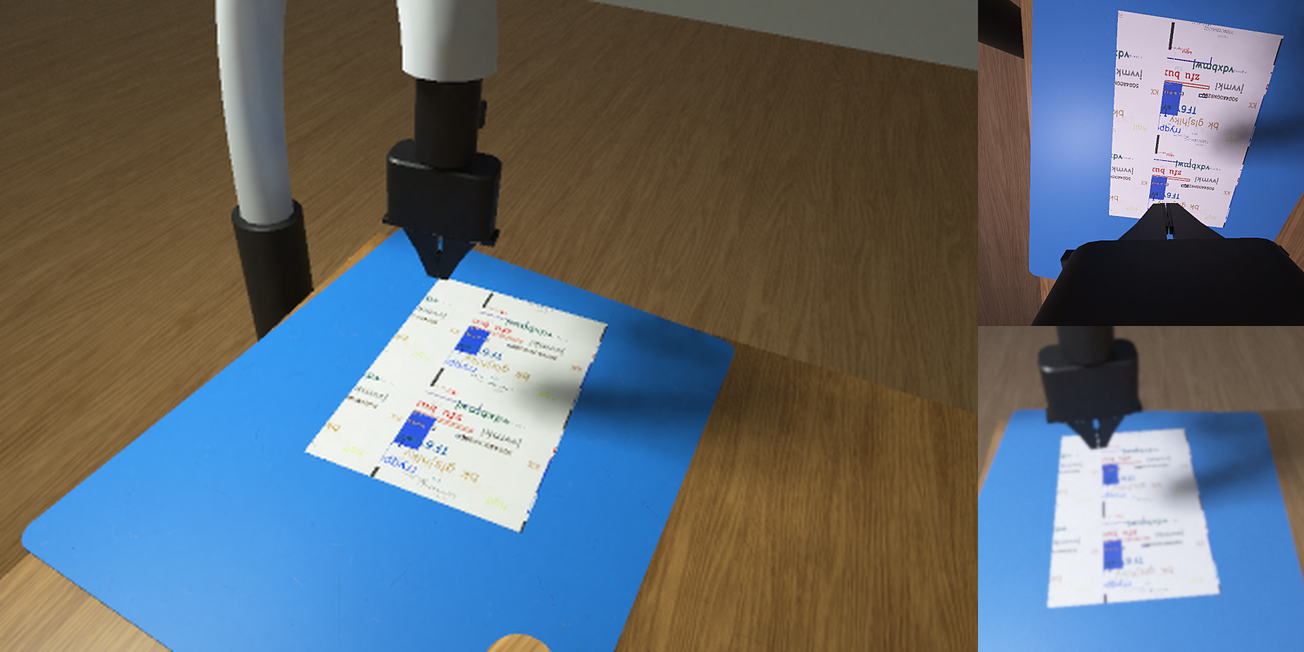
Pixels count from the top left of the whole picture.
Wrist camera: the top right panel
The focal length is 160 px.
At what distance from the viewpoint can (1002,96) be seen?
109.4cm

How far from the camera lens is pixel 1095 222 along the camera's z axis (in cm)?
30.6

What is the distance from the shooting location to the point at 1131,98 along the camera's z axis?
23.3 cm

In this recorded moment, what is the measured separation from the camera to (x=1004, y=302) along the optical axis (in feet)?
5.66

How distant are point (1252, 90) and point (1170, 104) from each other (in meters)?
0.11

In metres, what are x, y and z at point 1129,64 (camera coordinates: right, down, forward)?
(-0.014, -0.131, 0.220)

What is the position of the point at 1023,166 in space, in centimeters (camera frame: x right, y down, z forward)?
(-81.1, 2.2, 123.3)

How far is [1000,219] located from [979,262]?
0.55 m

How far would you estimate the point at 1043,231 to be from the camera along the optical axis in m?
0.32

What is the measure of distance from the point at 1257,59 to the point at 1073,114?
0.26 metres

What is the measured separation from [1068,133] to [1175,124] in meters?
0.16

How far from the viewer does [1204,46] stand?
20.4cm

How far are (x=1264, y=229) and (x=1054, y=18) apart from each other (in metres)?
0.46

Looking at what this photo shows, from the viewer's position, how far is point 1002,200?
134.4 cm

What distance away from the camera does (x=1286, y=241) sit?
28.4 centimetres

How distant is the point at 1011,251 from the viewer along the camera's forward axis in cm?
150.4

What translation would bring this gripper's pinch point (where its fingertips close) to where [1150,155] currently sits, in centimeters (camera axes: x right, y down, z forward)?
(-0.1, -4.4, 13.5)

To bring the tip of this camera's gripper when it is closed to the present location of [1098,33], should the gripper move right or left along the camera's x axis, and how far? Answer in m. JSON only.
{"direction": "left", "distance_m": 0.072}

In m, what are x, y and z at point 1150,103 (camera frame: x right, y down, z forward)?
(0.016, -0.085, 0.232)

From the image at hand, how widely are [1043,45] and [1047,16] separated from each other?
3.3cm

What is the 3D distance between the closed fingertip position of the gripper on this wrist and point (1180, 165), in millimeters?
146
